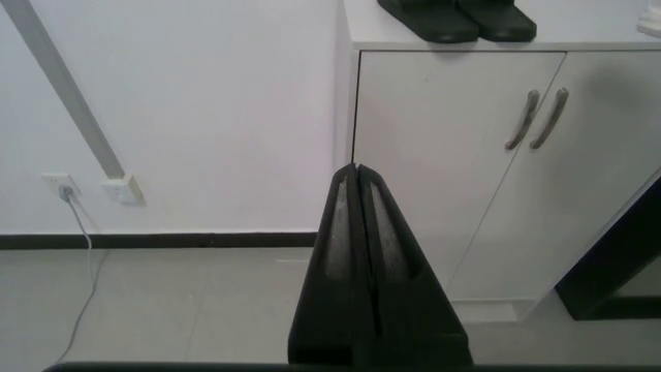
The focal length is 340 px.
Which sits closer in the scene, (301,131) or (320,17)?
(320,17)

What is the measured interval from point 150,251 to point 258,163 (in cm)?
55.6

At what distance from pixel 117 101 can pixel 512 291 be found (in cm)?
112.2

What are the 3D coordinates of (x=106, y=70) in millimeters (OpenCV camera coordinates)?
(-489, -266, 740)

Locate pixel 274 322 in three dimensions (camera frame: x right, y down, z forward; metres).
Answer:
(-0.160, 0.404, 1.017)

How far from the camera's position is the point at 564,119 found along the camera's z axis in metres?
0.506

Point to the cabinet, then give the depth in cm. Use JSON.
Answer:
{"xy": [444, 155], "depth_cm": 54.4}

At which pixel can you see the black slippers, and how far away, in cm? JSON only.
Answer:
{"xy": [453, 16], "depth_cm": 43.0}

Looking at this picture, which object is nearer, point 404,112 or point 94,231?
point 404,112

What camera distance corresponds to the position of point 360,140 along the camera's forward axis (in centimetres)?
51.2

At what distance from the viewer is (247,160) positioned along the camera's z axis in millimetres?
930

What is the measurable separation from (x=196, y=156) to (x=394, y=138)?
607mm

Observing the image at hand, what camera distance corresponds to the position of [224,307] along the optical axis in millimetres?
1043

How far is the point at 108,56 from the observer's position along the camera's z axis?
2.354 ft

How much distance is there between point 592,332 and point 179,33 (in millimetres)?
1417

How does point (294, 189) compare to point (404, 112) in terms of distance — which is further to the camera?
point (294, 189)

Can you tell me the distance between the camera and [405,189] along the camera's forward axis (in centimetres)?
59.5

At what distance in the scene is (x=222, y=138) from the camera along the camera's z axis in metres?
0.875

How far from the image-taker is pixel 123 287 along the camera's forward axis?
42.22 inches
